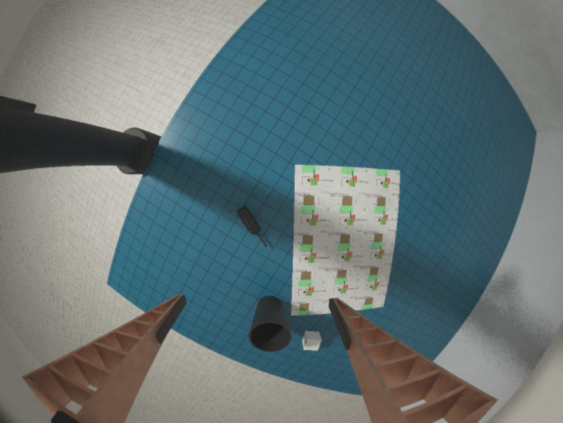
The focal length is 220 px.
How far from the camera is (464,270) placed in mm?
439

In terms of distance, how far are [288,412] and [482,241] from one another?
2325 millimetres

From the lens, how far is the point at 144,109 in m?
1.14

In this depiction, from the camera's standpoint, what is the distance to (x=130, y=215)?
0.37 metres

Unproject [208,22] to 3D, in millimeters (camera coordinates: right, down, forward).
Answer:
(-500, -1284, 1064)

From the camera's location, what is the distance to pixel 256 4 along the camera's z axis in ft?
3.48

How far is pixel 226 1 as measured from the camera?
1.04 metres

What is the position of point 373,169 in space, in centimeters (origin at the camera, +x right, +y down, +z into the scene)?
(17.2, -7.8, 38.6)

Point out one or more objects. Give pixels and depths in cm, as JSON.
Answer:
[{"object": "screwdriver", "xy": [250, 222], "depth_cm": 36.8}, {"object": "cup", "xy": [269, 331], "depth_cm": 36.8}, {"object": "cube", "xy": [311, 340], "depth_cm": 40.0}]

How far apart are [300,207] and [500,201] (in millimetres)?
601

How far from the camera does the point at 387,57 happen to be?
35.2 centimetres

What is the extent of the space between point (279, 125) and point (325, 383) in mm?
632

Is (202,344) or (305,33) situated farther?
(202,344)

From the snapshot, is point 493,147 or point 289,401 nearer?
point 493,147

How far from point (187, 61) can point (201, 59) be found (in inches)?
3.58

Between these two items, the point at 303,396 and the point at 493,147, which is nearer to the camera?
the point at 493,147

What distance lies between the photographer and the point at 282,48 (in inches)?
13.46

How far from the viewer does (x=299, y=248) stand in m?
0.40
